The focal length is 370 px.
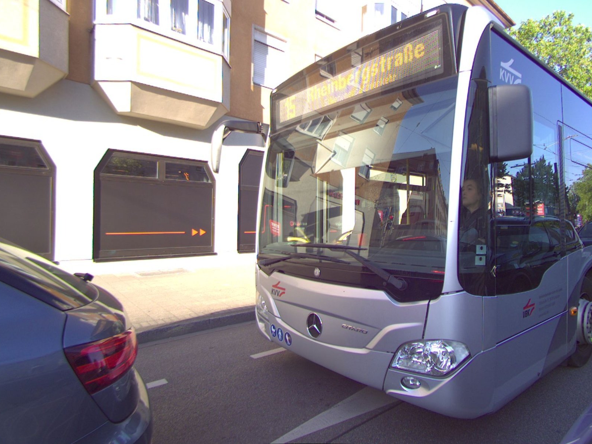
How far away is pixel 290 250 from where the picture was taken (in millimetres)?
3366

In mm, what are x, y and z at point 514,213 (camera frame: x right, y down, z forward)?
(1793, -69, 2943)

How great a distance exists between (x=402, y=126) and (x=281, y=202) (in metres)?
1.76

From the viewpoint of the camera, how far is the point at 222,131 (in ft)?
12.7

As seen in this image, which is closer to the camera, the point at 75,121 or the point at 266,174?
the point at 266,174

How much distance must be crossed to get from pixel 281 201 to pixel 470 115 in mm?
2310

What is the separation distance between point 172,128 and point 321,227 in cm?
623

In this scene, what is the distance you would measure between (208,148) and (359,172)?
595 centimetres

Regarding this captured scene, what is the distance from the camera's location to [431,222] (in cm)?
242

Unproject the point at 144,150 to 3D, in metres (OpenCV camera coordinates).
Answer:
(-3.62, -1.66, 8.92)

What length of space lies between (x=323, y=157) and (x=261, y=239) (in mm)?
1160

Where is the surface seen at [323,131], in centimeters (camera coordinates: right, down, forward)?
(26, -81, 340)

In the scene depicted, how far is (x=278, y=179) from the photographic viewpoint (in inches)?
165

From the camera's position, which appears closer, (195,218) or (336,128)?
(336,128)

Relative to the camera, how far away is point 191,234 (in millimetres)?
9806

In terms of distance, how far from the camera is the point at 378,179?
12.1 ft

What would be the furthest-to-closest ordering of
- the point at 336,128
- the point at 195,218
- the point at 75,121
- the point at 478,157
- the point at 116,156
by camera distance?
the point at 195,218, the point at 116,156, the point at 75,121, the point at 336,128, the point at 478,157

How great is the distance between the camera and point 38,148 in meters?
7.63

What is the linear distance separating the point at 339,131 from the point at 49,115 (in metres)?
7.09

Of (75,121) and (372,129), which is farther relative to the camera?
(75,121)

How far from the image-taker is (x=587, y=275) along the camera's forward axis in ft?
12.6

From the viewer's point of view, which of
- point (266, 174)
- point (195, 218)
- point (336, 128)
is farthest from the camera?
point (195, 218)

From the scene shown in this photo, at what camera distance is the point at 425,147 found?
8.62 feet
